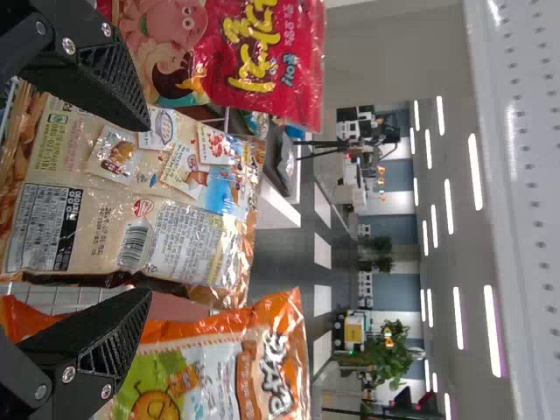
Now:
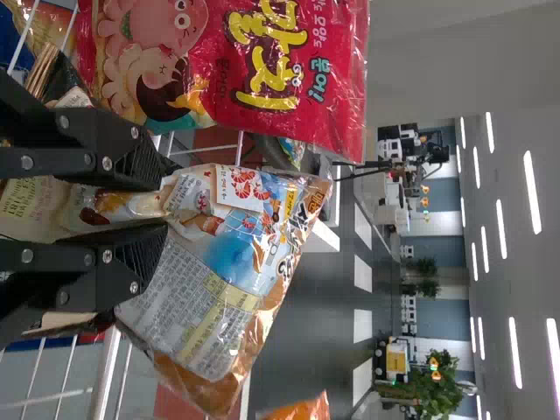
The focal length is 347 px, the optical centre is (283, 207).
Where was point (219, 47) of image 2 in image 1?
[216, 44]
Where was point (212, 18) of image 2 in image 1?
[211, 22]
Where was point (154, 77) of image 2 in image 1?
[166, 65]
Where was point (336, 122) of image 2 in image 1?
[301, 102]
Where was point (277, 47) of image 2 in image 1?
[259, 45]
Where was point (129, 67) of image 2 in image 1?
[147, 57]
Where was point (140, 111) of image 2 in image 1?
[154, 90]
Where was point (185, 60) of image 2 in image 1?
[190, 53]
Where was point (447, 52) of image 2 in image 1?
[399, 39]
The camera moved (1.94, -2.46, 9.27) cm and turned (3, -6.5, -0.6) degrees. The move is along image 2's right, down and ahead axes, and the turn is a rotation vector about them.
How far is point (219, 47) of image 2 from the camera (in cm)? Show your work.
In image 1: (216, 44)
Lens distortion: small
Without the rotation = (216, 44) rotated by (-3, 6.5, 0.6) degrees = (259, 67)
Parallax in x = 259 - 219 = 40 px
Pixels from centre = 259 - 283 = -24 px
Depth = (focal length * move right - pixels from centre * move ahead) / parallax = (347 * 1.94 - (-24) * 9.27) / 40 = (673.18 - (-222.48)) / 40 = 895.66 / 40 = 22.4 cm
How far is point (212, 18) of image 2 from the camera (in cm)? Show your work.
In image 1: (211, 22)
Lens distortion: small
Without the rotation = (211, 22) rotated by (-3, 6.5, 0.6) degrees = (254, 47)
Parallax in x = 254 - 212 = 42 px
Pixels from centre = 254 - 283 = -29 px
Depth = (focal length * move right - pixels from centre * move ahead) / parallax = (347 * 1.94 - (-29) * 9.27) / 42 = (673.18 - (-268.83)) / 42 = 942.01 / 42 = 22.4 cm
